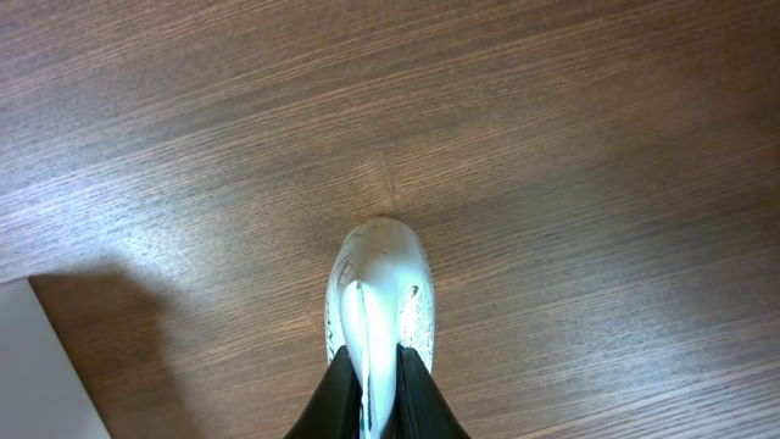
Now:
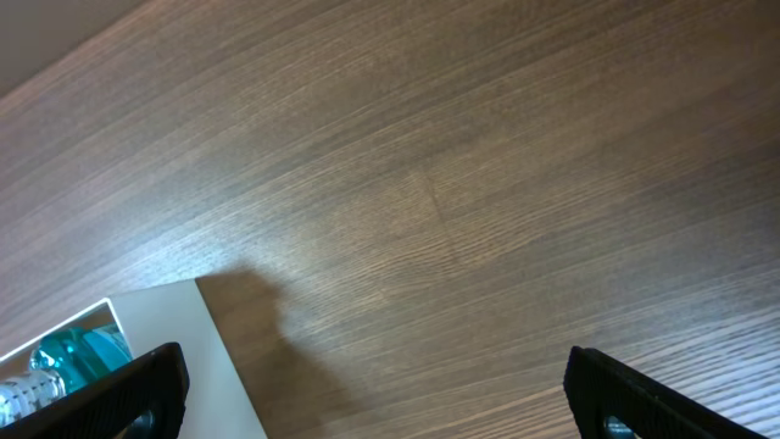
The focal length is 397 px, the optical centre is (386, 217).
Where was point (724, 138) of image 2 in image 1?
[749, 168]
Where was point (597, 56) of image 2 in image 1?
[630, 37]
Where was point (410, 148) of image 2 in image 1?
[368, 124]
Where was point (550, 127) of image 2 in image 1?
[556, 124]
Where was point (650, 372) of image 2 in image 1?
[614, 424]
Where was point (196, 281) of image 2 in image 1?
[32, 281]
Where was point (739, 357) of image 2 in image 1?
[708, 413]
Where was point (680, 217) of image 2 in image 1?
[683, 256]
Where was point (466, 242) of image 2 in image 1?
[429, 261]
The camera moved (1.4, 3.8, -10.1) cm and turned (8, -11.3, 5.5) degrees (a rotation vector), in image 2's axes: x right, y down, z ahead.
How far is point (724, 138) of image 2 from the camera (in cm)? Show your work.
In image 1: (749, 168)
Lens distortion: small
Without the rotation = (749, 168) rotated by (-8, 11.3, -5.5) degrees = (913, 172)
Shift in x = 913 - 724 = 189 px
Pixels from centre = 913 - 386 = 527 px
Depth = (focal length * move right - pixels from centre * move ahead) / shift = (397 * 1.4 - 527 * (-10.1)) / 189 = (555.8 - (-5322.7)) / 189 = 5878.5 / 189 = 31.1 cm
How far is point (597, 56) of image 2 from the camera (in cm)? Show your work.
In image 1: (630, 37)
Lens distortion: small
Without the rotation = (630, 37) rotated by (-8, 11.3, -5.5) degrees = (715, 51)
Shift in x = 715 - 597 = 118 px
Pixels from centre = 715 - 386 = 329 px
Depth = (focal length * move right - pixels from centre * move ahead) / shift = (397 * 1.4 - 329 * (-10.1)) / 118 = (555.8 - (-3322.9)) / 118 = 3878.7 / 118 = 32.9 cm
